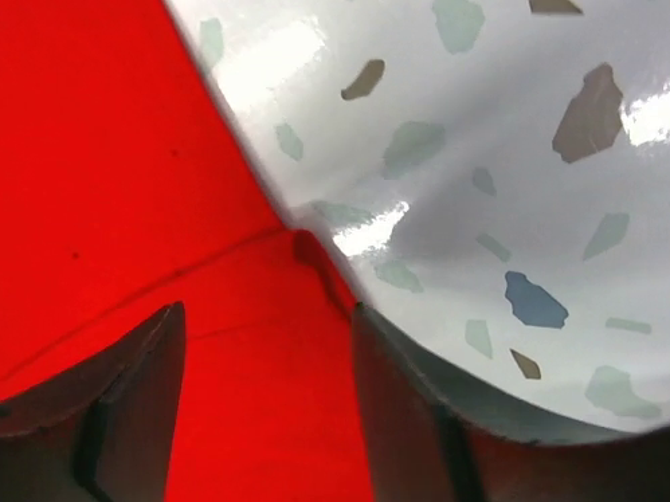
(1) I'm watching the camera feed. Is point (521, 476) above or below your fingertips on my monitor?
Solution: below
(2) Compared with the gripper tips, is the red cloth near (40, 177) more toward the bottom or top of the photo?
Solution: top
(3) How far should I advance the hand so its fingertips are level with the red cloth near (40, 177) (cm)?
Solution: 7.0 cm
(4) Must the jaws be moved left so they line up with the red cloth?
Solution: yes
